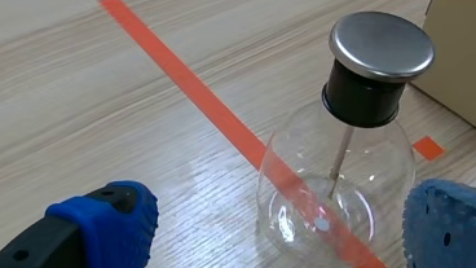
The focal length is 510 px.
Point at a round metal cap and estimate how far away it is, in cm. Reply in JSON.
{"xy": [378, 45], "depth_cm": 23.4}
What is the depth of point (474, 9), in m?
0.369
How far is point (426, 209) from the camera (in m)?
0.123
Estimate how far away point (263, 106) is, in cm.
42.5
